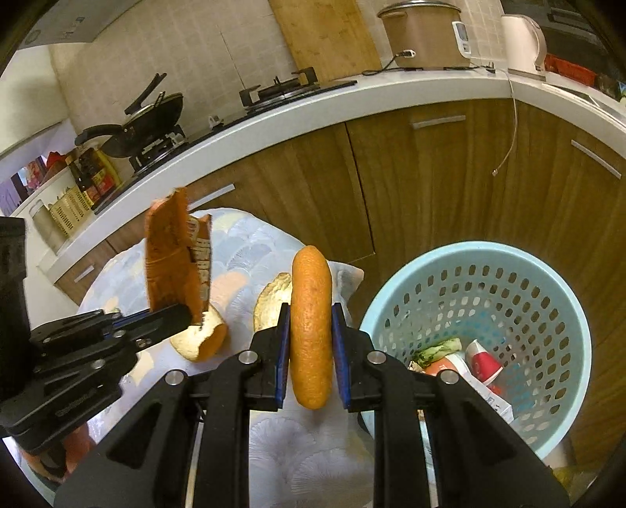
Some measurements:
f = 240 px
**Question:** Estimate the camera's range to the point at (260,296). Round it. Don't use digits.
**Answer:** six inches

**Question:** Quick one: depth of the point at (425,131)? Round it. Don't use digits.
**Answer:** sixteen inches

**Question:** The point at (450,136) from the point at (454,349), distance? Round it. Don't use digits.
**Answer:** seventeen inches

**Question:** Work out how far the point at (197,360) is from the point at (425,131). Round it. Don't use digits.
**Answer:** twenty-one inches

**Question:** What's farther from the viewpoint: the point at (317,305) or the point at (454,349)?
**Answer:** the point at (454,349)

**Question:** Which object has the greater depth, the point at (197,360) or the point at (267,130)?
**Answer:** the point at (267,130)

